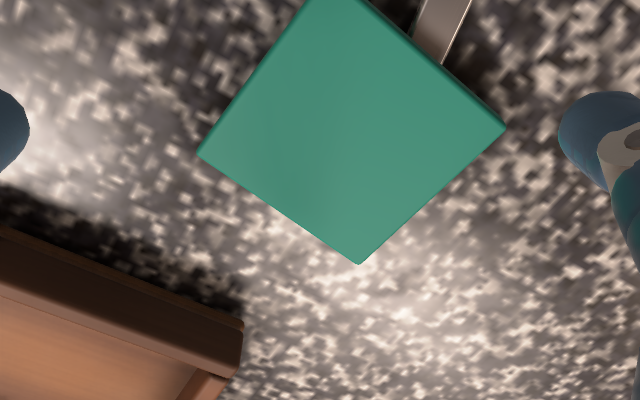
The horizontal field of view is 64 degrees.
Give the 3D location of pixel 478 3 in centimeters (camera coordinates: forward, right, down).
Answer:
(17.3, 5.3, -6.6)

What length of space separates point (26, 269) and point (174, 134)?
80 millimetres

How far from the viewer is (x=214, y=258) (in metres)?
0.228

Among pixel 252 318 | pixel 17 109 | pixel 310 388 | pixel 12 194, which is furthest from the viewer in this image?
pixel 310 388

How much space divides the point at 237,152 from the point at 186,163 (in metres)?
0.027

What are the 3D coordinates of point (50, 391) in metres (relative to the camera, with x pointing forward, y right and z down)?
(0.263, -0.137, 0.098)

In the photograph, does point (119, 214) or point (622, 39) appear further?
point (119, 214)

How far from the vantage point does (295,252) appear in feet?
0.745

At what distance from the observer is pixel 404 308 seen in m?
0.246

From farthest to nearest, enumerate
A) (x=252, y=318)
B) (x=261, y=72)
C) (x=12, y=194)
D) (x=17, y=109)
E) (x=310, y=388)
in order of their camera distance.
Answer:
(x=310, y=388) → (x=252, y=318) → (x=12, y=194) → (x=261, y=72) → (x=17, y=109)

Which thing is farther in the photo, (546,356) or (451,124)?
(546,356)

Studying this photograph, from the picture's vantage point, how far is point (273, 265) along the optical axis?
23.1 cm

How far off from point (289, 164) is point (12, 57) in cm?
10.3

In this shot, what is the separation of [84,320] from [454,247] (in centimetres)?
15.7

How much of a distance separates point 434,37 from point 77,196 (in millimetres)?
152

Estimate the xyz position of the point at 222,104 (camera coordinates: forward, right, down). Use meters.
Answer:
(0.190, -0.036, -0.035)

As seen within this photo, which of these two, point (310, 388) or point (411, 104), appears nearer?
point (411, 104)

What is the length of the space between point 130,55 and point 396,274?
0.468 ft

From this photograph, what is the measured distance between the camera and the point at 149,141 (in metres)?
0.197

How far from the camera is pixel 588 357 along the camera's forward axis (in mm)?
267

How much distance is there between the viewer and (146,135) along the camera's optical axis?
0.196 metres

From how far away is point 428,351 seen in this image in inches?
10.33

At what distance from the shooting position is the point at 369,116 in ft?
0.584
